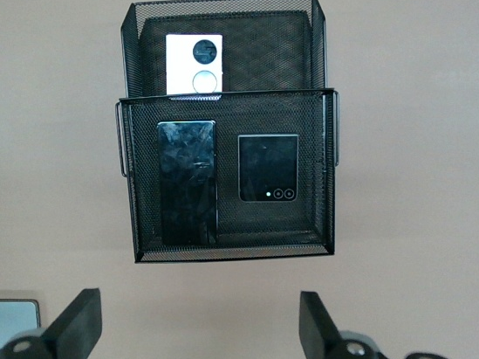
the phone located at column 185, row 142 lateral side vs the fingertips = left
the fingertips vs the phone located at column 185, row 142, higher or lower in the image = lower
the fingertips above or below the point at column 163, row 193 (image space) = below
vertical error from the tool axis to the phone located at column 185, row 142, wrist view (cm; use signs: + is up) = +7
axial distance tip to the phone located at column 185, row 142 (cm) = 26
